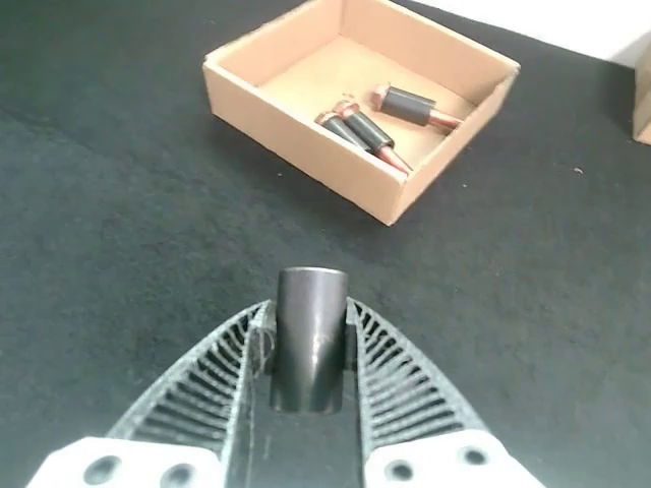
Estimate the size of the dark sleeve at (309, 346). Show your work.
True size ≈ 3.7 cm
Opposite edges: (305, 412), (314, 268)
Size in pixels = √((314 - 305)² + (412 - 268)²) = 144 px
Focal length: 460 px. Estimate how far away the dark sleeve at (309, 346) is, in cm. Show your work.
Distance = focal length × true size / size in pixels = 460 × 3.7 / 144 = 11.8 cm
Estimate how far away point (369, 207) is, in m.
0.298
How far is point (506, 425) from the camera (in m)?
0.223
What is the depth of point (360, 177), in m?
0.283
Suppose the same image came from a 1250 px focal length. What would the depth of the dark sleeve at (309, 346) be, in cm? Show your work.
Distance = focal length × true size / size in pixels = 1250 × 3.7 / 144 = 32.1 cm
